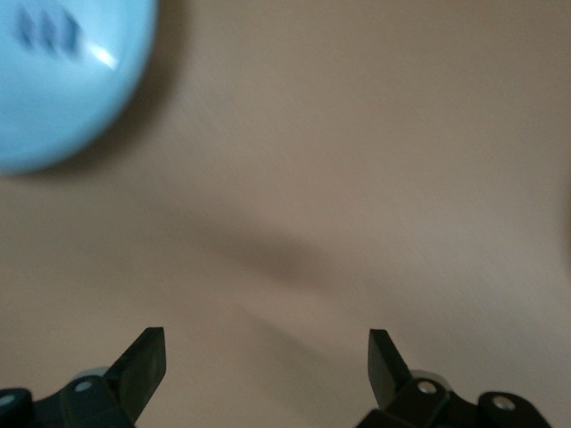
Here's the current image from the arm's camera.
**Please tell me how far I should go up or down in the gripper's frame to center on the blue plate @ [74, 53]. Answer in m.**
0.156 metres up

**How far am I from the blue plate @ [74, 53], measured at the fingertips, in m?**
0.203 metres

